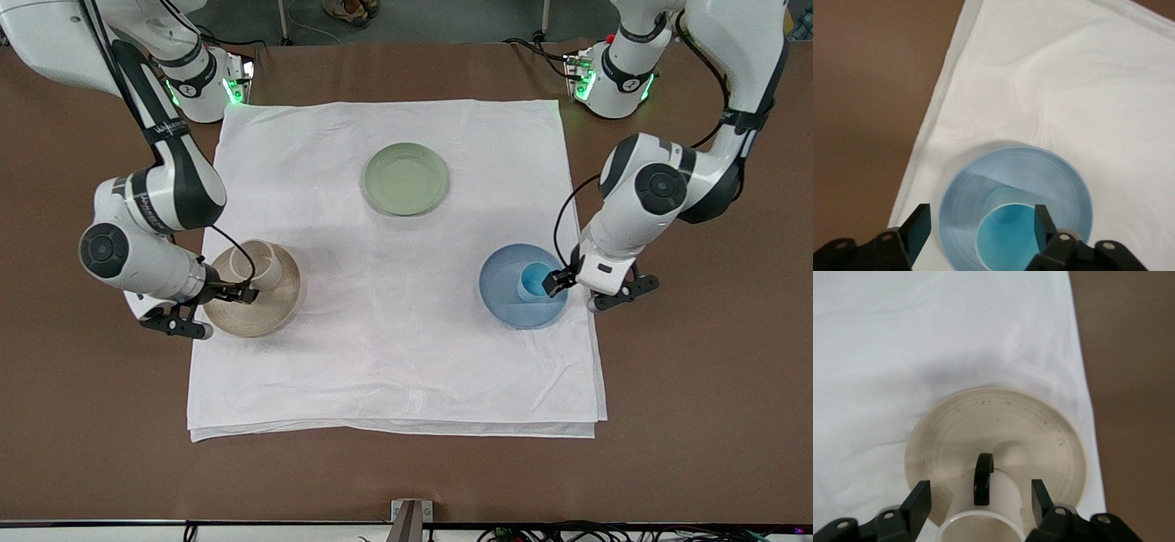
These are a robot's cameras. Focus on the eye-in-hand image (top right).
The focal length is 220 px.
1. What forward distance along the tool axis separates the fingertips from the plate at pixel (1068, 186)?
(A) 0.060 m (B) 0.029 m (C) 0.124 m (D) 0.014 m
(C)
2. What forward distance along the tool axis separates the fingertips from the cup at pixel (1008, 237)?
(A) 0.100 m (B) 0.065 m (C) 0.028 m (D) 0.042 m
(A)
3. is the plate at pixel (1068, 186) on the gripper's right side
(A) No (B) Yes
(B)
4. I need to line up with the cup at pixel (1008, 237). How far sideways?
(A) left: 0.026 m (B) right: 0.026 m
(B)
